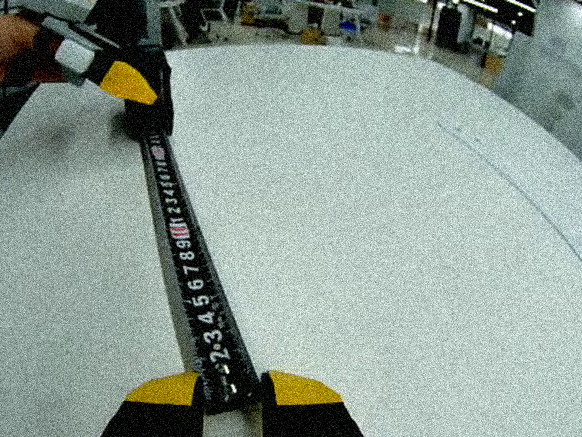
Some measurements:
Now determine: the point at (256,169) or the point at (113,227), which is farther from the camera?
point at (256,169)
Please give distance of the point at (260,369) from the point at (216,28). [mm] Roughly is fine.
5102
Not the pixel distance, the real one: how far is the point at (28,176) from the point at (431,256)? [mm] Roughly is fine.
345
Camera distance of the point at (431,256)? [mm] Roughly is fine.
195
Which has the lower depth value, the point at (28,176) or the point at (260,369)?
point at (260,369)
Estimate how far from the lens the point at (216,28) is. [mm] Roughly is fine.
4070
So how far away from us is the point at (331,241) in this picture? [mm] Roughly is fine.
193
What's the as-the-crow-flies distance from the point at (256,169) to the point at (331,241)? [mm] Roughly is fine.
89
